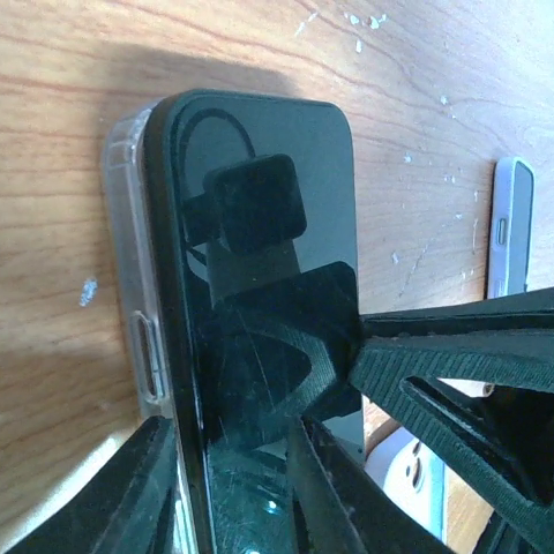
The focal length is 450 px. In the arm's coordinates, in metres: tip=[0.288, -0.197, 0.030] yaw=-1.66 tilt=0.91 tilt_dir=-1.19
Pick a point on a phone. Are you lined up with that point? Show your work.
Phone: at (227, 185)
Spot straight below the gripper: (216, 437)
Gap right in the image ≈ 0.004 m
Gap up in the image ≈ 0.055 m
Image right, in the arm's axes = (cos(yaw), sin(yaw)) = (cos(-1.66), sin(-1.66)) = (-0.089, -0.996)
Image up, in the arm's axes = (-sin(yaw), cos(yaw)) = (0.996, -0.089)
Move = gap right × image right + gap up × image up = 0.004 × (-0.089, -0.996) + 0.055 × (0.996, -0.089) = (0.054, -0.009) m
Goal = tip + move = (0.288, -0.197) + (0.054, -0.009) = (0.342, -0.206) m
Length of the move = √(0.054² + (-0.009)²) = 0.055 m
Lined up (within 0.02 m)? 0.055 ≥ 0.02, so no
